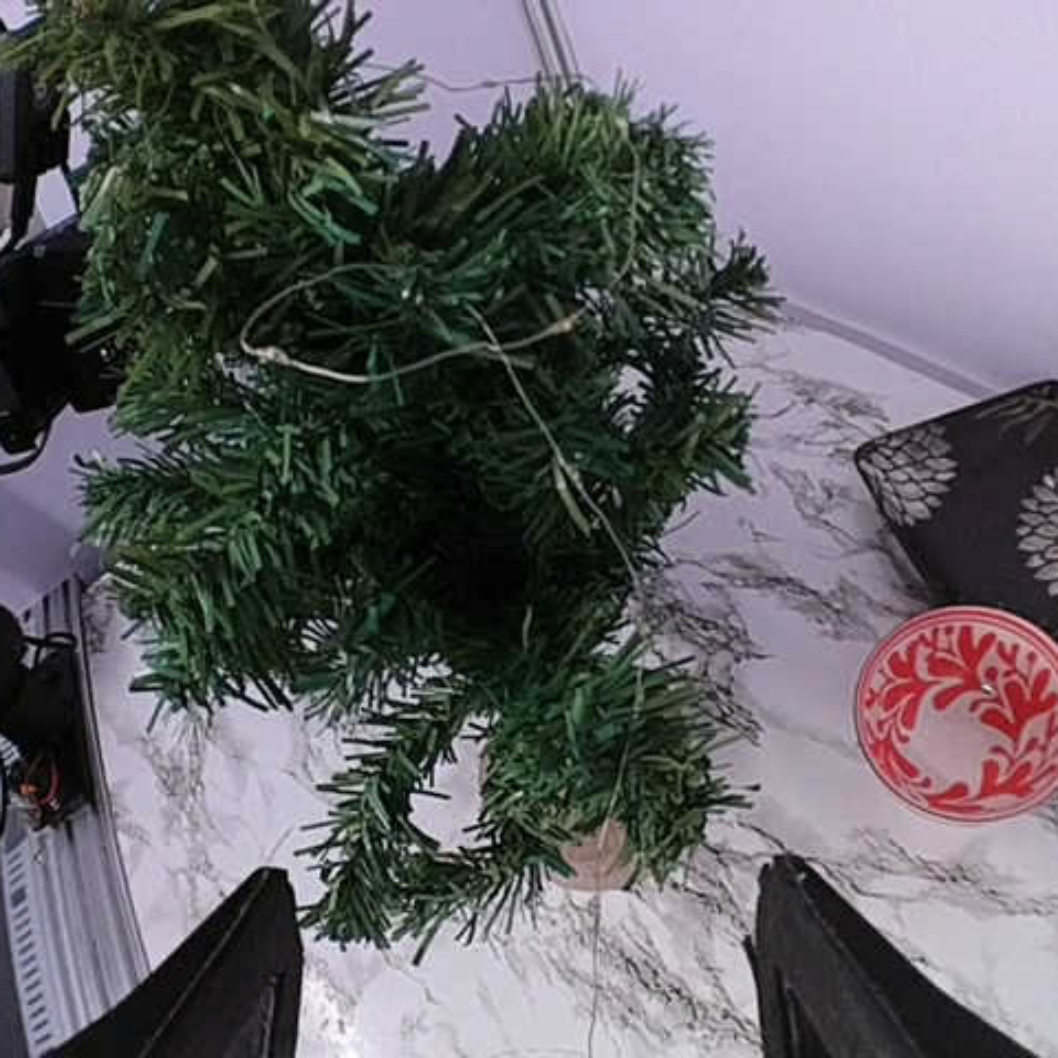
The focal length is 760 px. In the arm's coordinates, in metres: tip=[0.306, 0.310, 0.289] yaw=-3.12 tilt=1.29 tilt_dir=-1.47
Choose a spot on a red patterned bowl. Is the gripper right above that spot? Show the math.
Red patterned bowl: at (970, 710)
Going straight down, the gripper lands: below the image
Offset right in the image ≈ 0.166 m
Offset up in the image ≈ 0.146 m
Image right, in the arm's axes = (cos(yaw), sin(yaw)) = (cos(-3.12), sin(-3.12)) = (-1.000, -0.022)
Image up, in the arm's axes = (-sin(yaw), cos(yaw)) = (0.022, -1.000)
Move = offset right × image right + offset up × image up = 0.166 × (-1.000, -0.022) + 0.146 × (0.022, -1.000) = (-0.163, -0.150) m
Target = tip + move = (0.306, 0.310) + (-0.163, -0.150) = (0.143, 0.160) m
Distance to move = √((-0.163)² + (-0.150)²) = 0.222 m
Lined up (within 0.02 m)? 0.222 ≥ 0.02, so no
